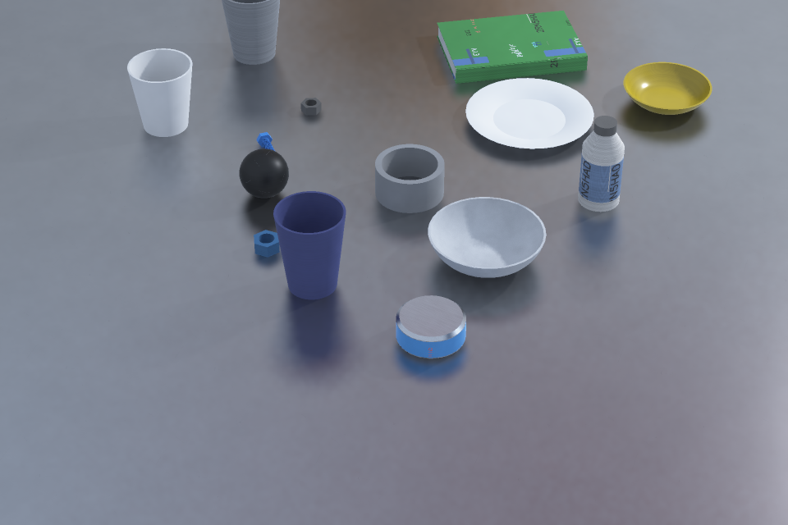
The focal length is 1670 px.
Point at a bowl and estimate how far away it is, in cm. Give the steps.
Pixel: (487, 236)
Edges: (428, 237), (545, 237)
Size in pixels = 545 − 428 = 117 px
True size ≈ 14.9 cm
Distance from the camera = focal length × true size / size in pixels = 1670 × 14.9 / 117 = 212.7 cm
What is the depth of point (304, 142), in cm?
236.3
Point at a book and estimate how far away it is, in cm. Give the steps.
Pixel: (511, 47)
Edges: (444, 53), (579, 39)
Size in pixels = √((579 − 444)² + (53 − 39)²) = 136 px
True size ≈ 20.9 cm
Distance from the camera = focal length × true size / size in pixels = 1670 × 20.9 / 136 = 256.6 cm
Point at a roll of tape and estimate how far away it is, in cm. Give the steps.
Pixel: (410, 190)
Edges: (375, 178), (443, 178)
Size in pixels = 443 − 375 = 68 px
True size ≈ 9.1 cm
Distance from the camera = focal length × true size / size in pixels = 1670 × 9.1 / 68 = 223.5 cm
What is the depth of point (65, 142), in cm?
236.3
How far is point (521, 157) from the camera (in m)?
2.33
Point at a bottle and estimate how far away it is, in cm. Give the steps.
Pixel: (602, 166)
Edges: (597, 211), (606, 115)
Size in pixels = √((606 − 597)² + (211 − 115)²) = 96 px
True size ≈ 13.3 cm
Distance from the camera = focal length × true size / size in pixels = 1670 × 13.3 / 96 = 231.4 cm
